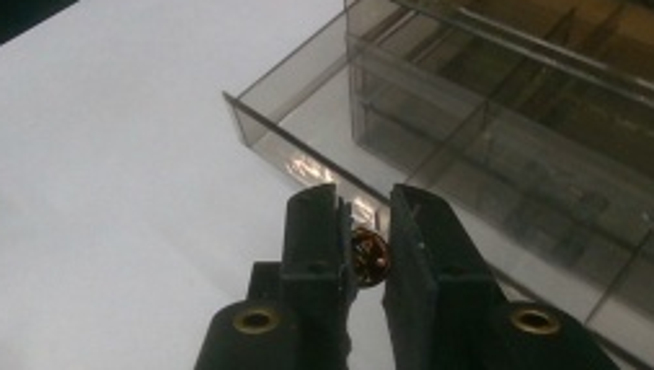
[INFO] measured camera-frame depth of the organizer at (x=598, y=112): 20.8 centimeters
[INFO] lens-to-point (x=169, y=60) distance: 39.9 centimeters
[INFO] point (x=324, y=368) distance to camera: 8.0 centimeters
